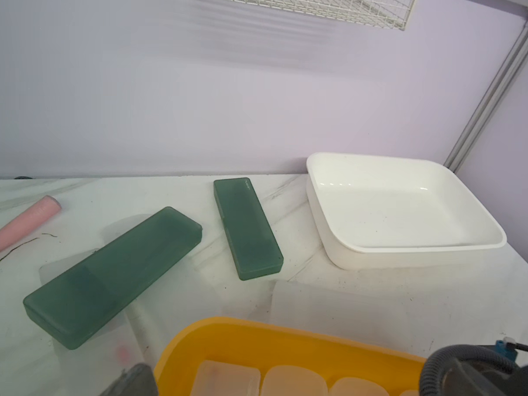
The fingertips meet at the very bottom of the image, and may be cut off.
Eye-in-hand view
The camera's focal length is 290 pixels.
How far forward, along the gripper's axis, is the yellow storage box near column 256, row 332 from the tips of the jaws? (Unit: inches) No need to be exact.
6 in.
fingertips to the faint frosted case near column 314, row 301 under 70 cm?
Yes.
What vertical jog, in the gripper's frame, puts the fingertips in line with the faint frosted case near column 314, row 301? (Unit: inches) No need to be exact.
8 in down.
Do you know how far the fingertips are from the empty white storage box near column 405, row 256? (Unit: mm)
399 mm.
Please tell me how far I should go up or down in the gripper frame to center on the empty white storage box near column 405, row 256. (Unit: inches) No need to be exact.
7 in down.
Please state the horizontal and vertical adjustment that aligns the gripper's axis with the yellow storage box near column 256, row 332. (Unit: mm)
53 mm to the left, then 160 mm down.
